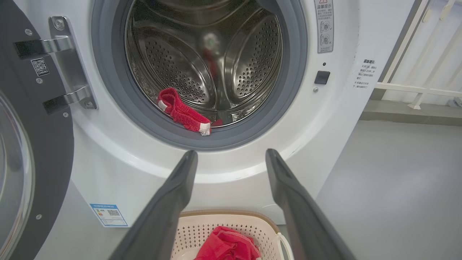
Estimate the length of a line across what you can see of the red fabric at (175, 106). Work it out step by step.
True size ≈ 12.1 cm
Edge pixels: (160, 92), (199, 127)
Apparent size = sqrt((199 - 160)^2 + (127 - 92)^2) = 52 px
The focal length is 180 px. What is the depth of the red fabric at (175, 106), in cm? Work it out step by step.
Distance = focal length * true size / apparent size = 180 * 12.1 / 52 = 41.9 cm
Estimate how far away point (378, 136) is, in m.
1.084
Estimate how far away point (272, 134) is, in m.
0.362
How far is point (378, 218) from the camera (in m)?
0.607
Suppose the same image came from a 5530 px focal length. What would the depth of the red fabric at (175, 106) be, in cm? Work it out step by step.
Distance = focal length * true size / apparent size = 5530 * 12.1 / 52 = 1286.8 cm
